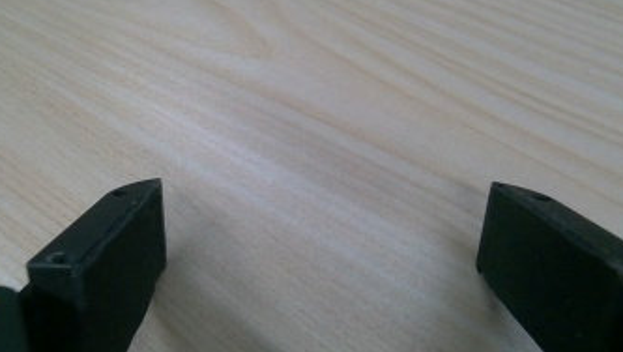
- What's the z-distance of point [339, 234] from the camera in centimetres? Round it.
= 11
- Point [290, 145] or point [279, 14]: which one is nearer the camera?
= point [290, 145]
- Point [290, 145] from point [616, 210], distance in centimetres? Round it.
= 9
